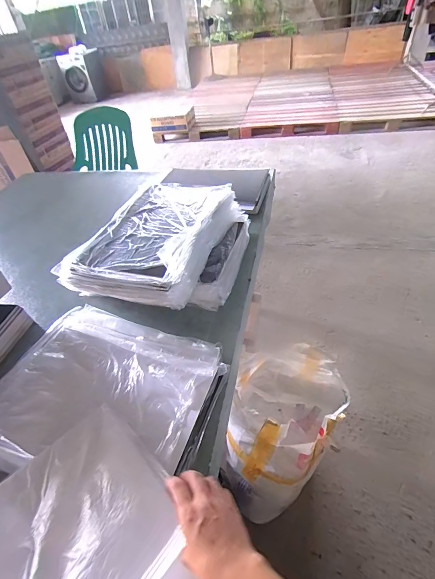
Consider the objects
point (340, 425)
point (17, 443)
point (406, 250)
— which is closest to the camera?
point (17, 443)

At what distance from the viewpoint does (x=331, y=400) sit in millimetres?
943

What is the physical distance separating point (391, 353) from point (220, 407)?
1.370 m

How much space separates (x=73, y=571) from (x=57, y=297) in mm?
639

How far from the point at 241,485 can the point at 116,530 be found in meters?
0.796

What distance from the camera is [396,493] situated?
1.153 m

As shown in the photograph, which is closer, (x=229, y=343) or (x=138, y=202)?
(x=229, y=343)

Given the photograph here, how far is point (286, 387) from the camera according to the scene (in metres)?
1.007

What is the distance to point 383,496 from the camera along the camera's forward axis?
115.0 cm

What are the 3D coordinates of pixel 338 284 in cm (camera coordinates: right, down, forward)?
(77.3, -2.9, 200.0)

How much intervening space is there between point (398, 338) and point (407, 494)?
2.514 feet

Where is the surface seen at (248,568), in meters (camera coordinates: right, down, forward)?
(0.031, 0.276, 0.310)

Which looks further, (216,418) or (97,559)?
(216,418)

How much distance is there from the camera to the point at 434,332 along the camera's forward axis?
1.666 metres

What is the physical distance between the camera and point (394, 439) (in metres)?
1.274

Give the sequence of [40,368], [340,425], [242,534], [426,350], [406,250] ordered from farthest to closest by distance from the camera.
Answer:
[406,250] → [426,350] → [340,425] → [40,368] → [242,534]

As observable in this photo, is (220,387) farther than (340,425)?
No

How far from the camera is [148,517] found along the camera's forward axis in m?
0.399

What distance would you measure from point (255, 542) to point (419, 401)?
2.933ft

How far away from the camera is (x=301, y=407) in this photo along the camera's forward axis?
95.7 cm

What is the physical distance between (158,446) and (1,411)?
340mm

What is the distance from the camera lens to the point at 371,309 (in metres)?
1.841

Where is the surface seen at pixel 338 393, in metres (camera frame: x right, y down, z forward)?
(0.366, 0.315, 0.946)
